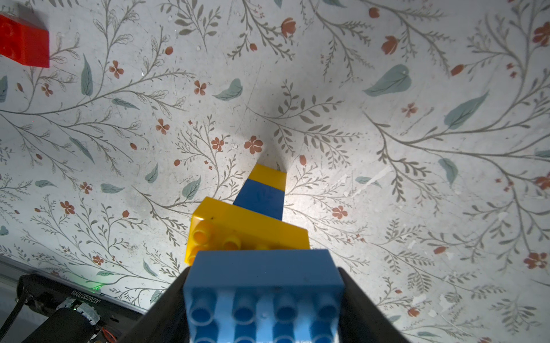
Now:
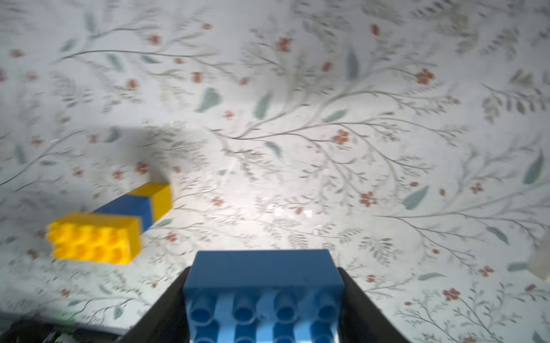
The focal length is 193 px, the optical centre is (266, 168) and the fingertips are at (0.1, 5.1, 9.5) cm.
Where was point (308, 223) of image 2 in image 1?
[444, 267]
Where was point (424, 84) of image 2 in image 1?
out of view
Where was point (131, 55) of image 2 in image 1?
out of view
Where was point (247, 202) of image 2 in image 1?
[378, 223]
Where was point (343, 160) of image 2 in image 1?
[533, 208]
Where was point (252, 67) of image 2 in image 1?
[479, 54]
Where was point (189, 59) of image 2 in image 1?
[392, 14]
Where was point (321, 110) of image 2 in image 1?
[540, 139]
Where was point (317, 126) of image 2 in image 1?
[524, 158]
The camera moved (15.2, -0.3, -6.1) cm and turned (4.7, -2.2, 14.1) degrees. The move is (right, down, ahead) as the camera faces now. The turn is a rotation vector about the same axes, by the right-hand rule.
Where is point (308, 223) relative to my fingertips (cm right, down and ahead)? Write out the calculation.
In image 1: (444, 267)
Lens distortion: small
Without the rotation = (444, 267) rotated by (-4.7, 2.2, -14.1) degrees = (488, 240)
Shift in x = 488 - 308 = 180 px
Pixels from centre = 488 - 266 = 222 px
Depth = (focal length × move right - pixels from centre × move ahead) / shift = (193 × 15.2 - 222 × (-6.1)) / 180 = (2933.6 - (-1354.2)) / 180 = 4287.8 / 180 = 23.8 cm
Right of the camera ≈ 5.2 cm
Down from the camera ≈ 6.4 cm
Offset = (right, down, depth) - fingertips = (5.2, 6.4, 23.8) - (0.1, 5.1, 9.5) = (5.1, 1.3, 14.3) cm
Between the fingers? no
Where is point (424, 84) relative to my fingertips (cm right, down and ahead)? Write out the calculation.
In image 1: out of view, so can't triangulate
Depth ≈ 18.8 cm
Right of the camera ≈ 15.5 cm
Down from the camera ≈ -7.7 cm
Offset = (right, down, depth) - fingertips = (15.5, -7.7, 18.8) - (0.1, 5.1, 9.5) = (15.4, -12.8, 9.3) cm
Between the fingers? no
